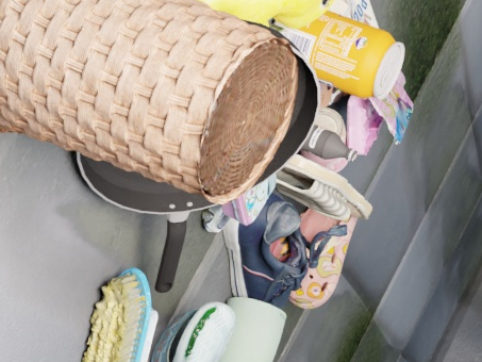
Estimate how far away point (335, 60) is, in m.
1.07
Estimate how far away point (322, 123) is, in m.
1.28
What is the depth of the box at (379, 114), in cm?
136.0
